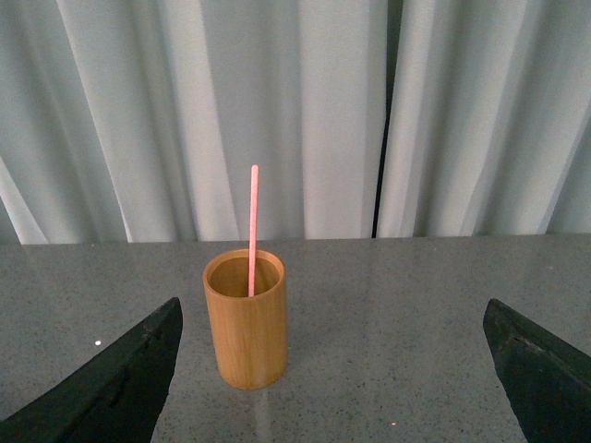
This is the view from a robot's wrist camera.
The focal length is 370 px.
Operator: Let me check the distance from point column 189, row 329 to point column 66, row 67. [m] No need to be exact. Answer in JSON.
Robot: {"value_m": 0.43}
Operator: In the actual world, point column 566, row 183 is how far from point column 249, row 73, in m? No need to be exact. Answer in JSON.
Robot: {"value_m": 0.57}
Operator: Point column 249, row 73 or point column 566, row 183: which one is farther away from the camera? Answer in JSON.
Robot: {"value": "point column 566, row 183"}
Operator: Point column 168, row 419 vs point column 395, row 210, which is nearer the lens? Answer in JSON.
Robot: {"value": "point column 168, row 419"}
